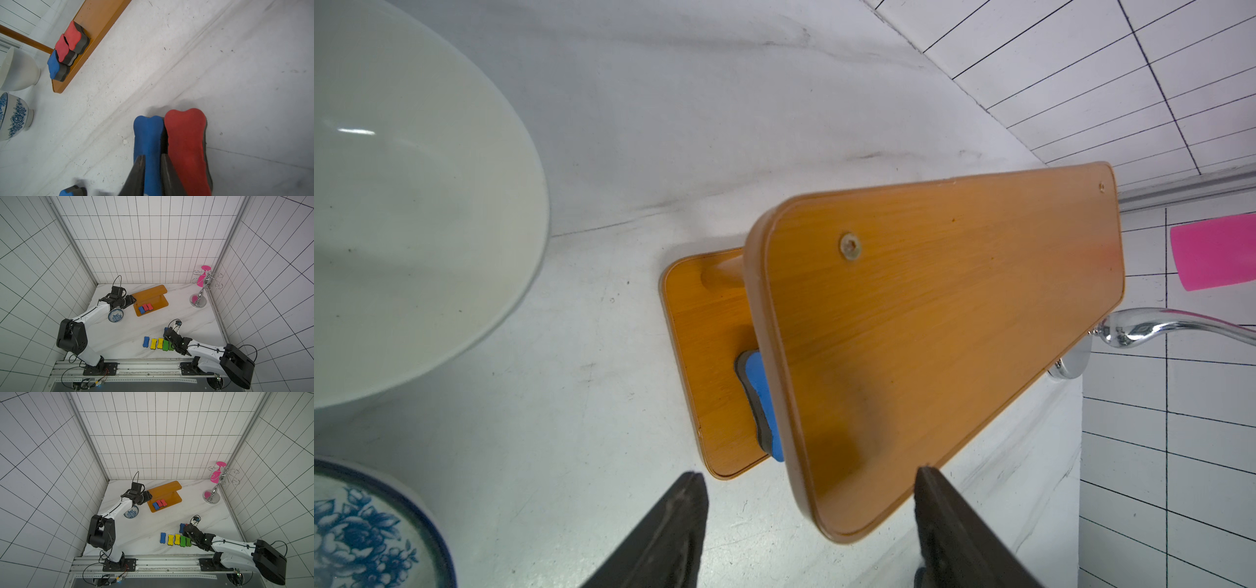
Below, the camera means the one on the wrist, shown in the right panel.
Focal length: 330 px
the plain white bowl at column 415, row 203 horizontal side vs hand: left
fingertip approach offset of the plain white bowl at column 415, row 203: 8.3 cm
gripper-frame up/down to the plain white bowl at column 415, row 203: up: 5.7 cm
